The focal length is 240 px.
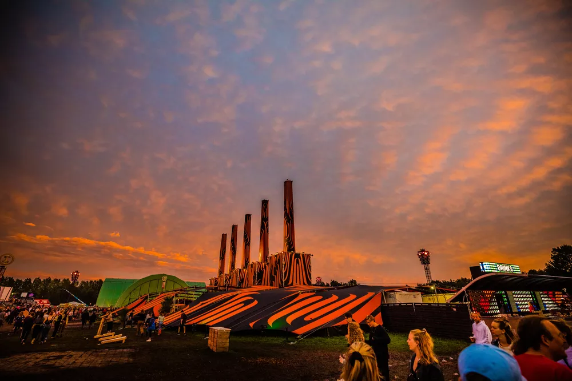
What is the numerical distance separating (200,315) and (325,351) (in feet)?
42.0

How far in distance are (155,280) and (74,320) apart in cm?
1830

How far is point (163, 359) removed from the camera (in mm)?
8852

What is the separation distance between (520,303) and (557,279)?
405 centimetres

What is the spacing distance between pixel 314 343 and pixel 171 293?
93.2ft

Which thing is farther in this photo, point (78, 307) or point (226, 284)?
point (226, 284)

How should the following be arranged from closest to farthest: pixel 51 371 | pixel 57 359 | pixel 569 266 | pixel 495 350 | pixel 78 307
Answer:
pixel 495 350, pixel 51 371, pixel 57 359, pixel 78 307, pixel 569 266

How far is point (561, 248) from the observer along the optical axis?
173 feet

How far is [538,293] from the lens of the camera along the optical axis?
86.7 ft

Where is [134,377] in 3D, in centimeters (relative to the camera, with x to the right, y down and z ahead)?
(-417, 518, 673)

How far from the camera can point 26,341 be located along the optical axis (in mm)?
12273

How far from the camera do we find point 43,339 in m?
12.3

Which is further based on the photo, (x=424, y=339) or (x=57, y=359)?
(x=57, y=359)

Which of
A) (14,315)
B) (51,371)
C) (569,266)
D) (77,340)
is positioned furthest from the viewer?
(569,266)

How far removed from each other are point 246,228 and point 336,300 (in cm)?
3673

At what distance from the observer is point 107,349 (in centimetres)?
1059

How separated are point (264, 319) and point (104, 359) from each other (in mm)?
8704

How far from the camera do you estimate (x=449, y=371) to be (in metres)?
7.62

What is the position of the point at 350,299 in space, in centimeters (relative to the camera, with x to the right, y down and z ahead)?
(461, 771, 1731)

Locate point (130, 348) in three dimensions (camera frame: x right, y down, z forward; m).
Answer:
(-6.93, 7.04, 10.84)

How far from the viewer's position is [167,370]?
7.52 meters

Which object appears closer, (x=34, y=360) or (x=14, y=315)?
(x=34, y=360)

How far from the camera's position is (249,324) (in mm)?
15195
